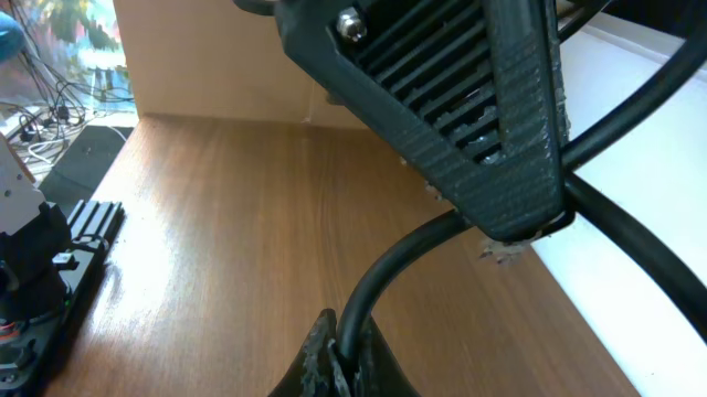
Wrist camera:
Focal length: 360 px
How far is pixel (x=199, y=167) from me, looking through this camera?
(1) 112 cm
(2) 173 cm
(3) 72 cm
(3) 72 cm
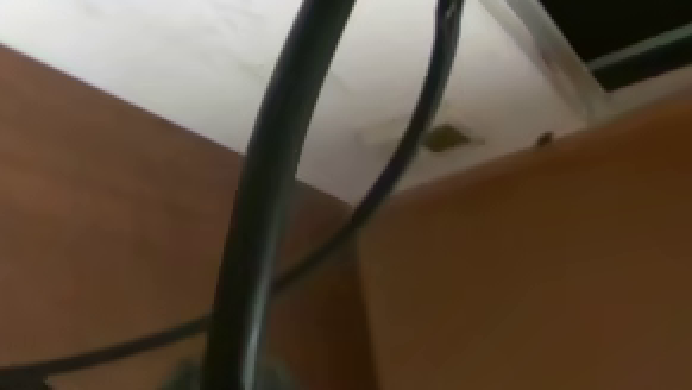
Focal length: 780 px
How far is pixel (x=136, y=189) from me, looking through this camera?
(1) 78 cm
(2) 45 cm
(1) 78 cm
